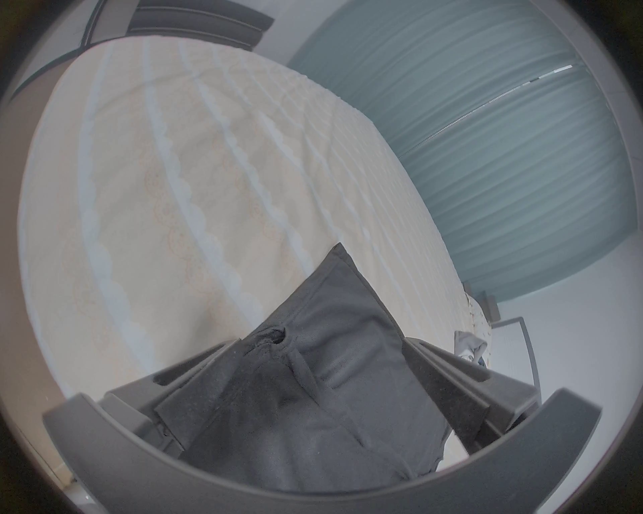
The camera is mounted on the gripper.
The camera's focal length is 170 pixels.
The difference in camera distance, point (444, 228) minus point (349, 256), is one hundred ten centimetres.
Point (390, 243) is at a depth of thirty-five centimetres.
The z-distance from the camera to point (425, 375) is seven centimetres.
